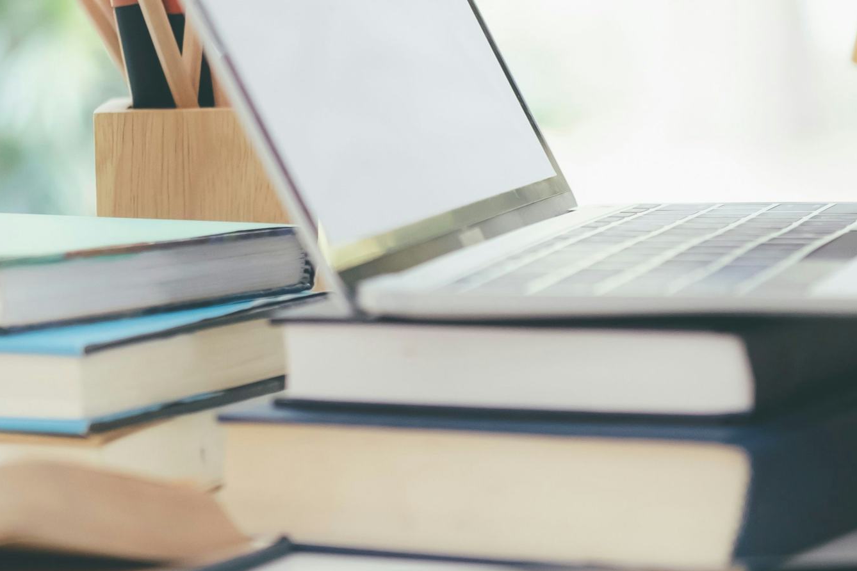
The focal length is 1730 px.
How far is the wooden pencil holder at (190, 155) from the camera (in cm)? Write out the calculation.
Opposite edges: (95, 192), (281, 200)
Physical size ≈ 7.8 cm
Size in pixels = √((281 − 95)² + (200 − 192)²) = 186 px
Depth = focal length × physical size ÷ size in pixels = 1730 × 7.8 ÷ 186 = 72.5 cm
